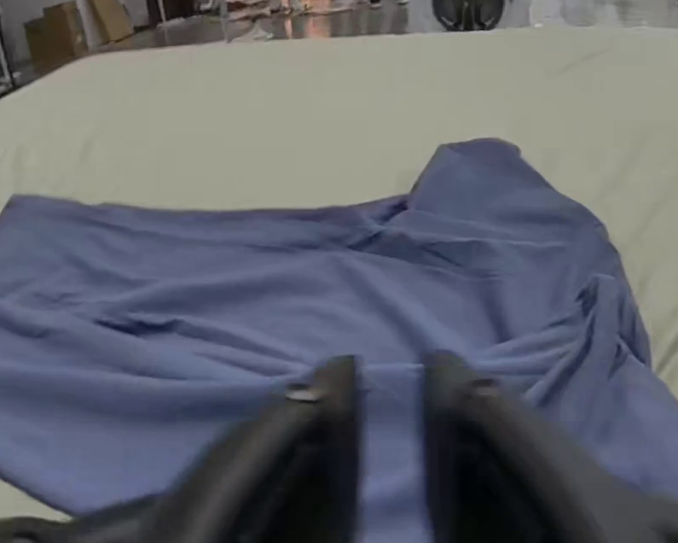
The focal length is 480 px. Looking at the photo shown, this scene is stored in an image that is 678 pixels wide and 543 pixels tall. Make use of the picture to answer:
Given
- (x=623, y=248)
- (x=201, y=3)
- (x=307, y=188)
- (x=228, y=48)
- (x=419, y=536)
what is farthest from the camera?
(x=201, y=3)

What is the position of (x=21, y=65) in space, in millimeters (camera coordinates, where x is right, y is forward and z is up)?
(-4209, 5065, 2342)

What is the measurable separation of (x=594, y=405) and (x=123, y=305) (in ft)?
1.143

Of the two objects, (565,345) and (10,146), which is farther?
(10,146)

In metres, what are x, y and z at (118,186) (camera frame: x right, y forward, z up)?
(-0.282, 0.575, 0.095)

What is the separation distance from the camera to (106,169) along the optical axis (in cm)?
62.0

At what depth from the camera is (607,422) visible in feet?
0.782

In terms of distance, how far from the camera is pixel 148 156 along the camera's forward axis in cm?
63.7

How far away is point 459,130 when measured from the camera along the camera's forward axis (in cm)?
58.4

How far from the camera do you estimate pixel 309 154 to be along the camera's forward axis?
585 millimetres

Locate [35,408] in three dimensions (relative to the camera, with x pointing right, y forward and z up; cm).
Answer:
(-20.9, 29.5, -10.6)

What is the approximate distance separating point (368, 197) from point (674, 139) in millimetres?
385

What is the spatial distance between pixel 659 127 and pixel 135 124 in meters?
0.807

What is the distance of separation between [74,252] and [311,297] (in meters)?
0.257

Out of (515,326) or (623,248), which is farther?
(623,248)

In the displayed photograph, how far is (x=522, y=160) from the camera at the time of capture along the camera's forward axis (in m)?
0.455

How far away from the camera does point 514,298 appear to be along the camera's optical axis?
331 mm

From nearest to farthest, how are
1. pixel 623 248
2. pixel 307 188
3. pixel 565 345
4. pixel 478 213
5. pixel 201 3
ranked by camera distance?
pixel 565 345, pixel 623 248, pixel 478 213, pixel 307 188, pixel 201 3

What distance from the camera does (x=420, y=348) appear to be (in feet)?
1.044

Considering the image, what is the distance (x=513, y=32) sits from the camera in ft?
3.161

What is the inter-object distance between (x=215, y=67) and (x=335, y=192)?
0.677m

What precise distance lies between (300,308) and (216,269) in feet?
0.305

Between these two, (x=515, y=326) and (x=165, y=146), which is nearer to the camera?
(x=515, y=326)
